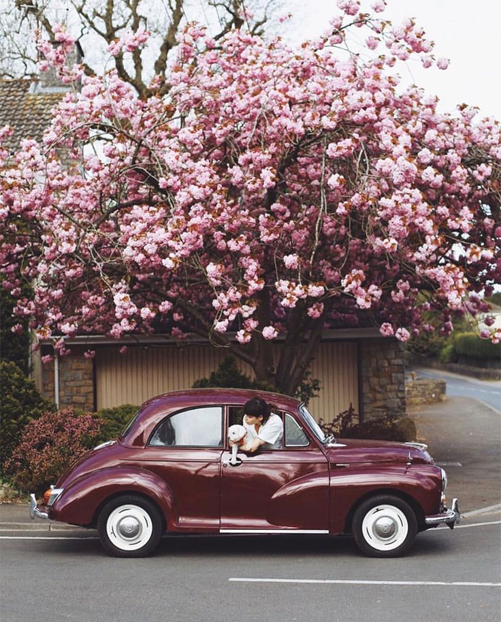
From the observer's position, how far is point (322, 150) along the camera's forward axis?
13992mm

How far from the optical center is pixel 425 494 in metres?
9.73

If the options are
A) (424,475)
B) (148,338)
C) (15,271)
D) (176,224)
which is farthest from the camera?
(148,338)

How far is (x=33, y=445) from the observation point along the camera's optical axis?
14.1 m

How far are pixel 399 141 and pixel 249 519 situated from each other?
6.14 metres

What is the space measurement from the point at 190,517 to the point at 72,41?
8.58 m

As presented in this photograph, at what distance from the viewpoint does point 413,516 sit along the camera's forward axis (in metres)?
9.70

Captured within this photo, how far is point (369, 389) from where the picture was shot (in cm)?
1991

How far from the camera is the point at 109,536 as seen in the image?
9984 mm

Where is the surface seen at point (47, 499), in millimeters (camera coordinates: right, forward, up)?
(-2190, 10312, -2033)

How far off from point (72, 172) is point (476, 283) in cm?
710

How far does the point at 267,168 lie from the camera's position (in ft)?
44.5

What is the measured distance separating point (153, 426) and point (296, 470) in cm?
159

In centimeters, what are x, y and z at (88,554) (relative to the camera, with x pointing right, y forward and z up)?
(-176, 1040, -264)

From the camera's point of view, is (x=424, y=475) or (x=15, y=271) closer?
(x=424, y=475)

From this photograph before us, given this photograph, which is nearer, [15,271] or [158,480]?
[158,480]

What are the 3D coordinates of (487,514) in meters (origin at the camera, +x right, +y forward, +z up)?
(3.19, 12.85, -2.73)

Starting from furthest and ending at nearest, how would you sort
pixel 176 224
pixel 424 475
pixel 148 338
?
pixel 148 338 → pixel 176 224 → pixel 424 475

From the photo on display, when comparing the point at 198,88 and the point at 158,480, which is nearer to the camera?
the point at 158,480

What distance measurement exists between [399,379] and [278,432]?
10.5 m

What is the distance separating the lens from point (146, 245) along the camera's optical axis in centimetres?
1305

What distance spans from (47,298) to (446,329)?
7602 mm

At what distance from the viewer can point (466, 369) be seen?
5138cm
